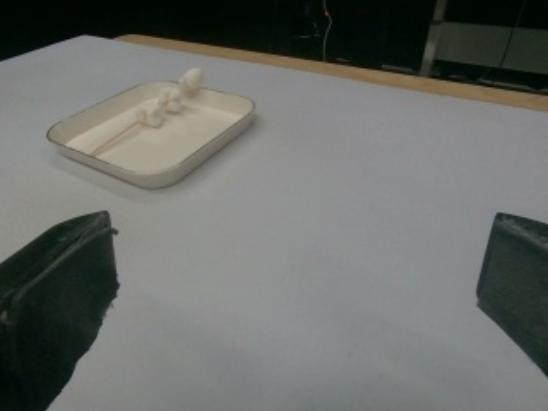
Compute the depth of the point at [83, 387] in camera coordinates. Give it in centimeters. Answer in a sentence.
The point at [83, 387] sits 16.5 centimeters from the camera.

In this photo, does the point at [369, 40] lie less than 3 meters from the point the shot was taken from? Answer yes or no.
Yes

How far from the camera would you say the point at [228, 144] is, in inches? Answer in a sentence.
The camera is separated from the point at [228, 144] by 13.1 inches.

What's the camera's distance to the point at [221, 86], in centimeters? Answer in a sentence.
Seen from the camera, the point at [221, 86] lies at a depth of 44.0 centimeters.

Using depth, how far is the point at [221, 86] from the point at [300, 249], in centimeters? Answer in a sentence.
Taking depth into account, the point at [221, 86] and the point at [300, 249] are 28.0 centimeters apart.

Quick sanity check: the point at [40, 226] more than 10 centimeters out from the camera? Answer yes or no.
Yes

